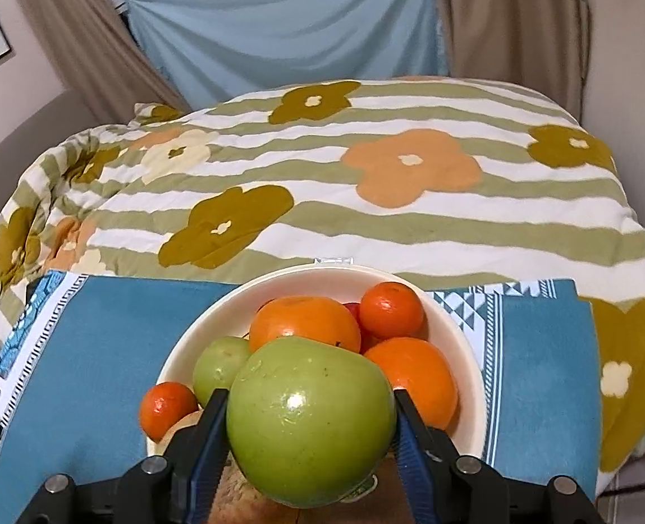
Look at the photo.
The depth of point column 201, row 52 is fifty-one inches.
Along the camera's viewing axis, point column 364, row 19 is forty-four inches out.
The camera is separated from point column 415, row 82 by thirty-six inches.
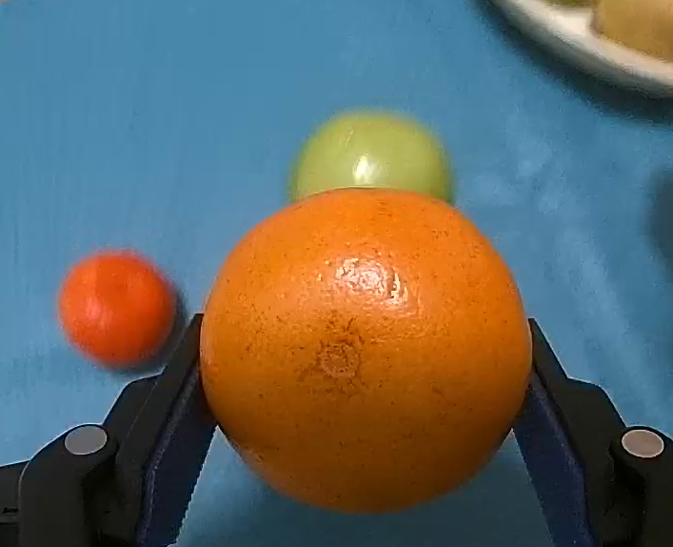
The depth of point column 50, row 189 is nine inches.
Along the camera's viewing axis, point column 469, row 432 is three inches out.
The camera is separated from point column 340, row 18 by ten inches.
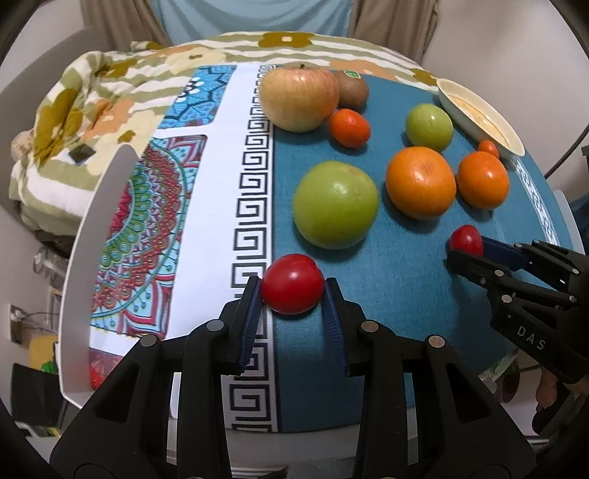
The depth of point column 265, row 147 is eight inches.
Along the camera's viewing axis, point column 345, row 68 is twenty-eight inches out.
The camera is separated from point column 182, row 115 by eight inches.
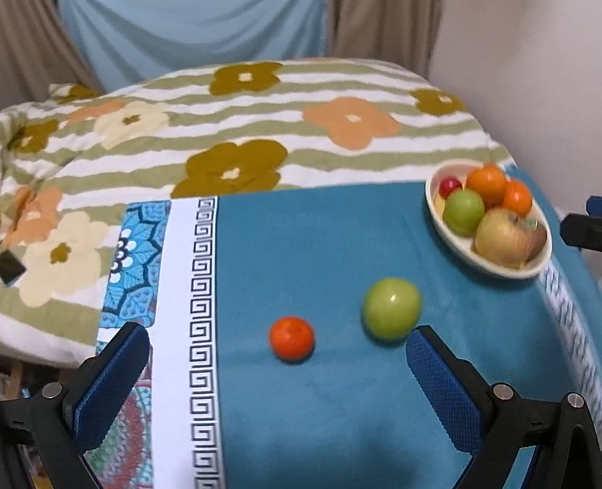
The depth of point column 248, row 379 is ten inches.
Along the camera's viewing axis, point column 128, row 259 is twelve inches out.
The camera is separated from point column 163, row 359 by ten inches.
